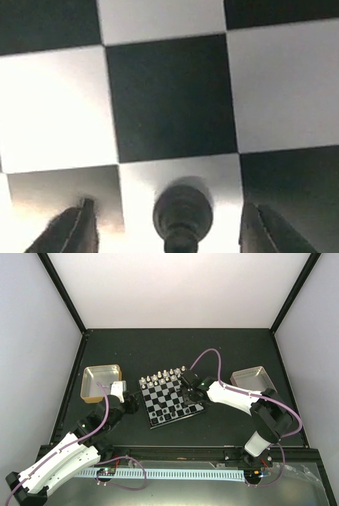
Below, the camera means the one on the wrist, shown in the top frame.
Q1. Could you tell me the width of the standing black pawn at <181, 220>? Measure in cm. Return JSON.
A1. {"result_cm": 1.5}

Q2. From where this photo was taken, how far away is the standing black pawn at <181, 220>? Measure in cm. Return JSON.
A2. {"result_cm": 11.8}

